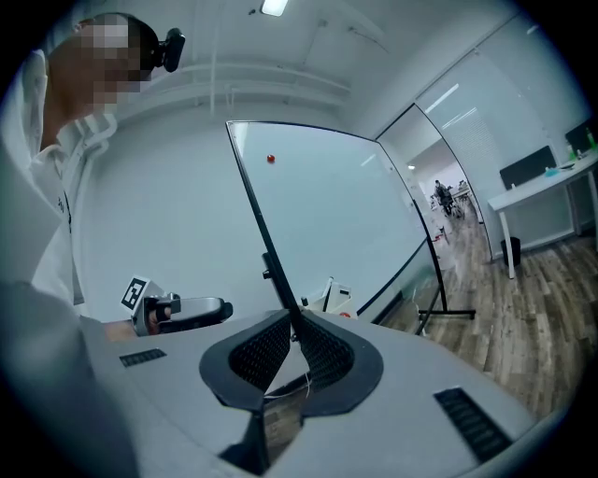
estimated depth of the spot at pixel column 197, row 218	1.042 m
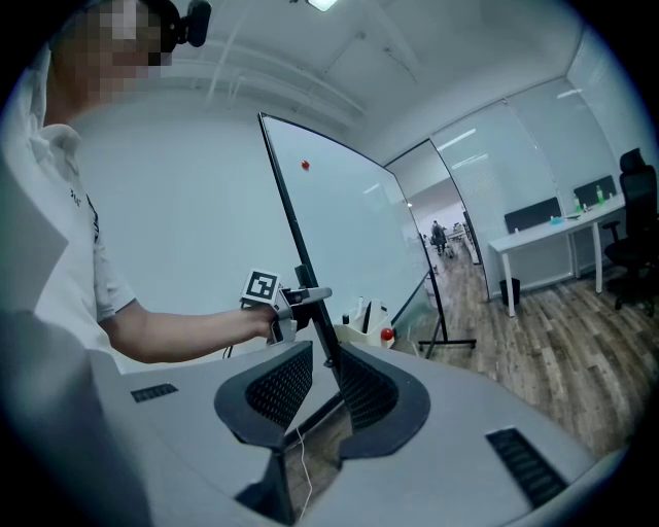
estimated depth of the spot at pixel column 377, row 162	2.191 m
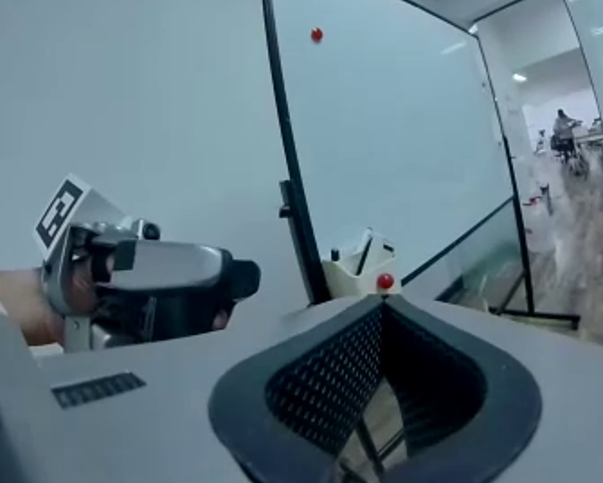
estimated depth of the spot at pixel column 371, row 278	0.497 m
